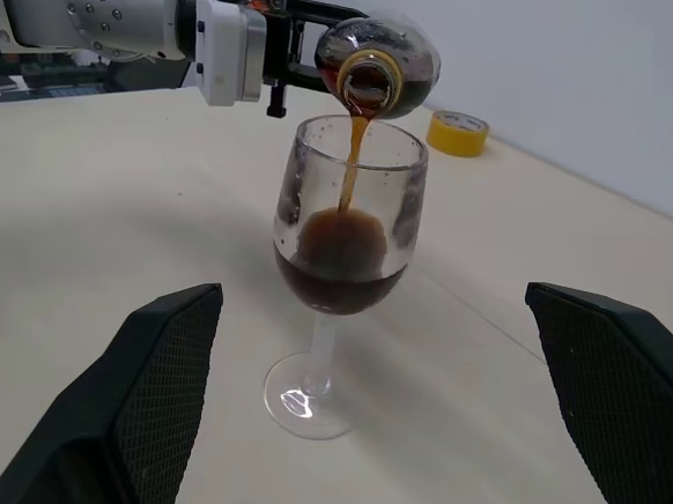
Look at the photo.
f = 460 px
the spot at (383, 325) depth ... 36.6 centimetres.
lens-to-spot at (397, 221) distance ... 20.0 centimetres.
estimated depth of the spot at (656, 423) ... 6.5 centimetres.
